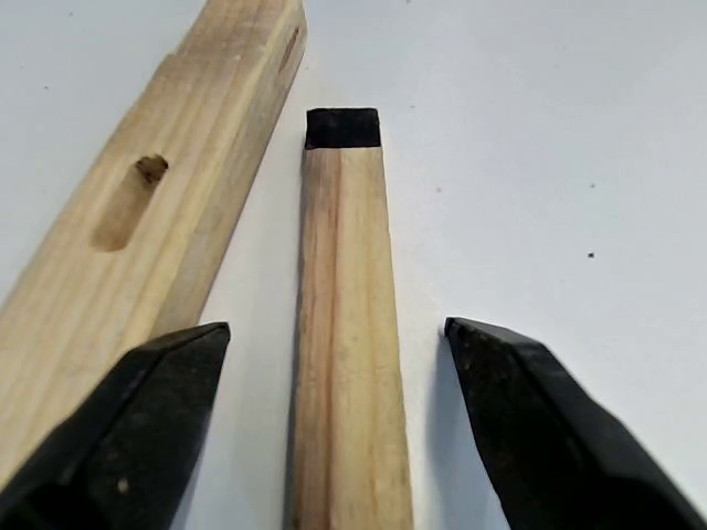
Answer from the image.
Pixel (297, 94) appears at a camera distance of 14.2 cm.
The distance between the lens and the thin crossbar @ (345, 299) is 9.0 cm.
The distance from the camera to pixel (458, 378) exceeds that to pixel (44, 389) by 2.2 cm.
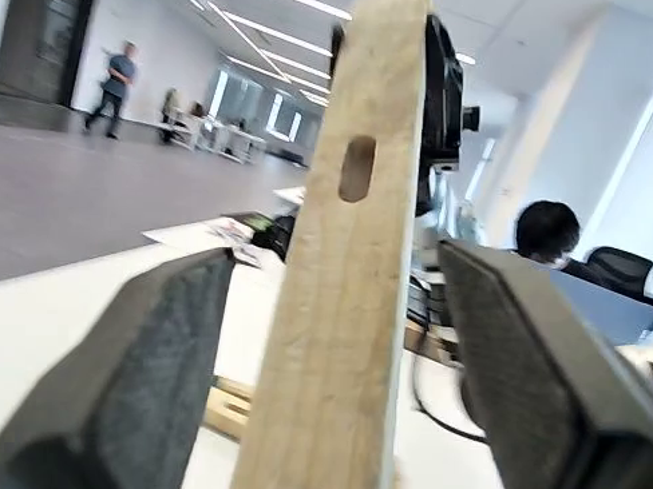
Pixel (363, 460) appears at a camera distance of 8.4 cm.
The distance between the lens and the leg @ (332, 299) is 10.3 cm.
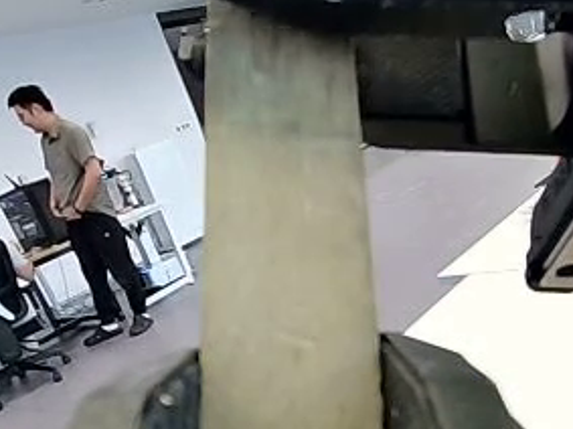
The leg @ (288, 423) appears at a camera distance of 8.1 cm.
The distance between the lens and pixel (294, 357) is 8.7 cm.
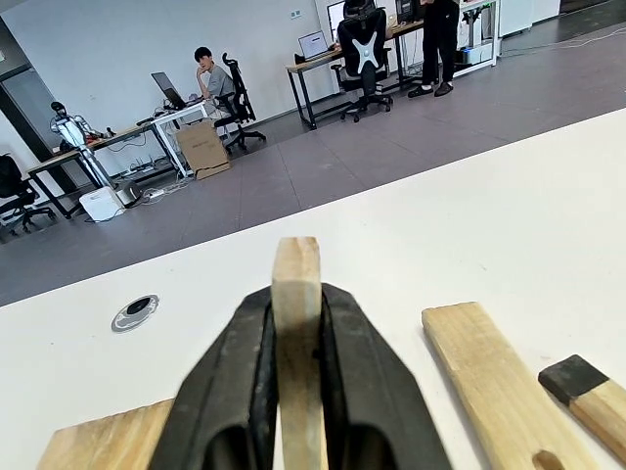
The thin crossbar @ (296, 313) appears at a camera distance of 7.5 cm.
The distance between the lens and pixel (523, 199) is 30.4 cm.
